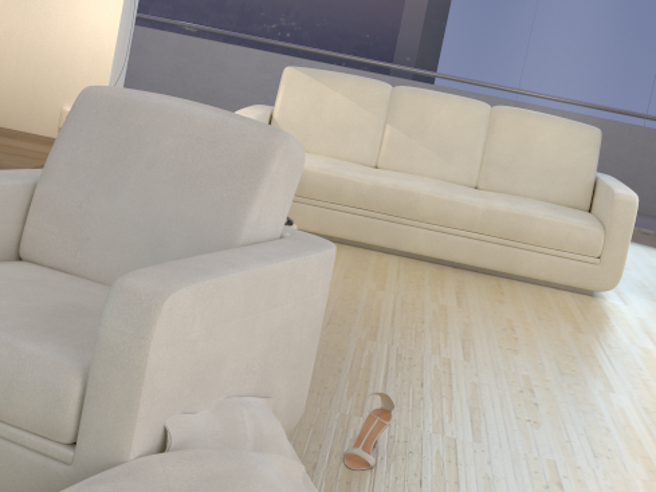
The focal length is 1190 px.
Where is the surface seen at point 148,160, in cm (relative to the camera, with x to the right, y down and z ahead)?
(-45, -21, 294)

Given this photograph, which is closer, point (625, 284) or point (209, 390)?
point (209, 390)

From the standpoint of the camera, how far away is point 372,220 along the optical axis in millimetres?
6232

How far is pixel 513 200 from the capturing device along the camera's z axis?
251 inches

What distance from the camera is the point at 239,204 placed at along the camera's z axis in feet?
9.32

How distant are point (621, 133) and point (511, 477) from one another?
6.28 meters

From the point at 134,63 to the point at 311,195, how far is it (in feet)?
15.6

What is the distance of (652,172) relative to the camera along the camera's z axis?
9.19 m

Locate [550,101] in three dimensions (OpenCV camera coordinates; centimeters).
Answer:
(172, -112, 916)

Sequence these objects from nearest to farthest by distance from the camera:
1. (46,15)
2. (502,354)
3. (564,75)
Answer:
1. (502,354)
2. (46,15)
3. (564,75)

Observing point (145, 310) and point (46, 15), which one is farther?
point (46, 15)

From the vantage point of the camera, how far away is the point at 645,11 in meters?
8.99

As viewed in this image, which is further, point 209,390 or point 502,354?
point 502,354

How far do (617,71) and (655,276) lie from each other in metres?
2.37

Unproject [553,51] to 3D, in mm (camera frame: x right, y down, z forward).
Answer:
(1739, -1499, 9098)

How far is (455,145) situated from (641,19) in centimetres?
308

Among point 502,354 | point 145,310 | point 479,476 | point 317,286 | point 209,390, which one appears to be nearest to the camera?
point 145,310

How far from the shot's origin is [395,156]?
22.0 feet

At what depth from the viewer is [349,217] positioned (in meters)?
6.24

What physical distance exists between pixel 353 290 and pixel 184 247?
2441 mm

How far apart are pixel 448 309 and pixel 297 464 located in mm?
2802

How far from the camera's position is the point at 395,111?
6758mm

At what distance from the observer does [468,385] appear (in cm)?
414
